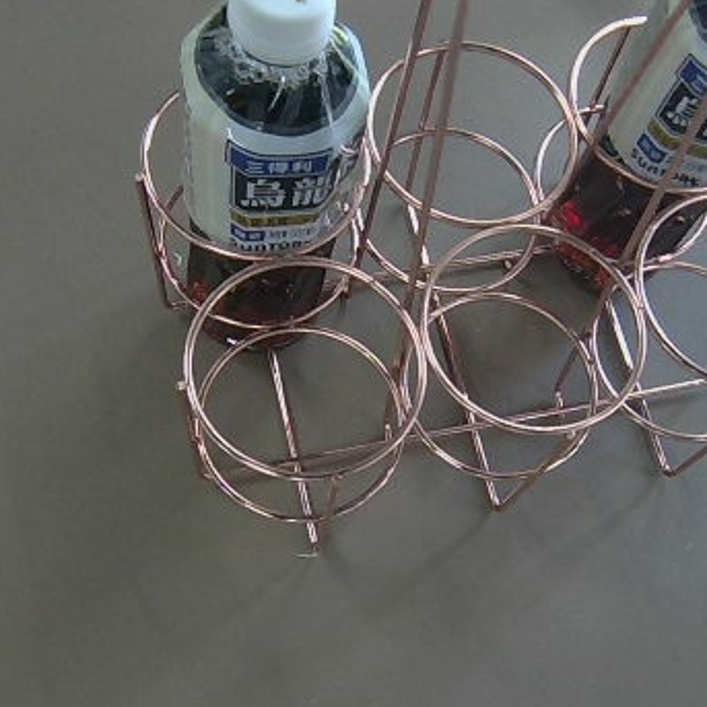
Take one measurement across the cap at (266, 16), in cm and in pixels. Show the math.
Physical span: about 3.0 cm
Endpoints: (227, 16), (334, 16)
Span in the image = 334 - 227 = 107 px
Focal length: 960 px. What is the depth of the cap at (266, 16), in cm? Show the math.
Distance = focal length * physical span / span in the image = 960 * 3.0 / 107 = 26.9 cm
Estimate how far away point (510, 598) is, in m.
0.441
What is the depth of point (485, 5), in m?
0.551
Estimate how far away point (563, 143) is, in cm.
52.4
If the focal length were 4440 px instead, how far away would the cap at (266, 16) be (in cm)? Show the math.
Distance = focal length * physical span / span in the image = 4440 * 3.0 / 107 = 124.5 cm
